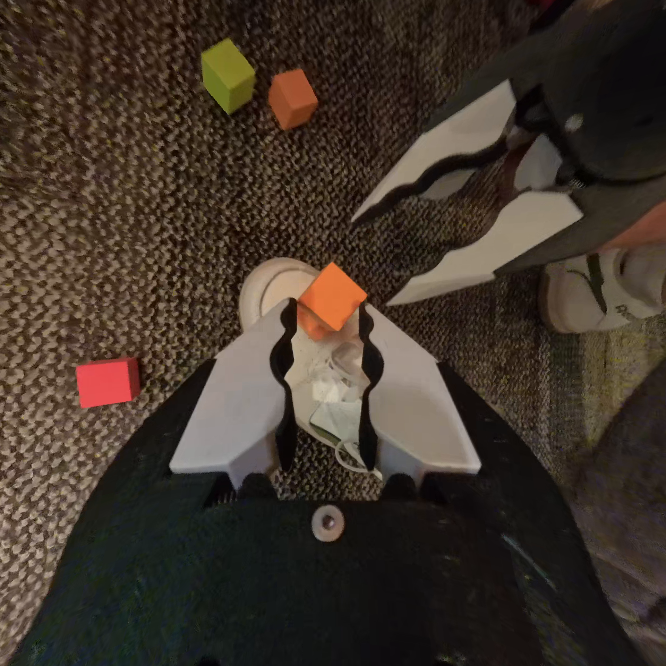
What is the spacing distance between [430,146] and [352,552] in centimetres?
18.1

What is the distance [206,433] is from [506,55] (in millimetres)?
201

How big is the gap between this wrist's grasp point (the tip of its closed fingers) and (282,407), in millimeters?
84

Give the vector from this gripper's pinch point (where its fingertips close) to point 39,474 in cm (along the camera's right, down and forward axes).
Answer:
(-18.5, 10.4, 2.4)

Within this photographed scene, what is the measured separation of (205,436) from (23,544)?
219 mm

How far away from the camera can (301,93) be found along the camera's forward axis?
215mm

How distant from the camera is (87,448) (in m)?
0.186

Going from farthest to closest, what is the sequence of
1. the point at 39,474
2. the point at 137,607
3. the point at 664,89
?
the point at 39,474 > the point at 664,89 > the point at 137,607

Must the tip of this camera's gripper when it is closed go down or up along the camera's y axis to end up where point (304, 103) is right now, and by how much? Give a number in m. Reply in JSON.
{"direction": "up", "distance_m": 0.164}

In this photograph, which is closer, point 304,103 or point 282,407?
point 282,407

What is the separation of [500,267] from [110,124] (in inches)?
10.40

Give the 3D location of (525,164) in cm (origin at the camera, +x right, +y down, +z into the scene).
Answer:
(10.9, -9.6, 15.9)

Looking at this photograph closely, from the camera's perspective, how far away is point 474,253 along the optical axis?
0.478 feet

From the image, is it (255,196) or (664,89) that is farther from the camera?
(255,196)

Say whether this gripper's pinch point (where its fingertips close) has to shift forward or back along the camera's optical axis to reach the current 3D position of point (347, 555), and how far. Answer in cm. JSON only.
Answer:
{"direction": "back", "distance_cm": 10.6}

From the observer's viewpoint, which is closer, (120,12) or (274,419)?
(274,419)

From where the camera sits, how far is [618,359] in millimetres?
441

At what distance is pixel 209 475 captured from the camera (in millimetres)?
62

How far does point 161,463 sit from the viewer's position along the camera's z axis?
0.064 metres

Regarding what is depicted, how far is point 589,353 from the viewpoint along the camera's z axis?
41.2 cm

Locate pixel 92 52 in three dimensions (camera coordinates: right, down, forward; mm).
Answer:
(-160, -187, 186)

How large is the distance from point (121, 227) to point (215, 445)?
7.85 inches

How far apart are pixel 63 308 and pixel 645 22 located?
0.318 m

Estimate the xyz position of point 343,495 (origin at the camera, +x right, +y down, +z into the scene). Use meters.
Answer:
(0.009, 0.150, 0.259)

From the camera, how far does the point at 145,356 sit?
0.199m

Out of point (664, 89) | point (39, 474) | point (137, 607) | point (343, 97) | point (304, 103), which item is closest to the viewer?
point (137, 607)

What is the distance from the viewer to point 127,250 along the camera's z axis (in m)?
0.194
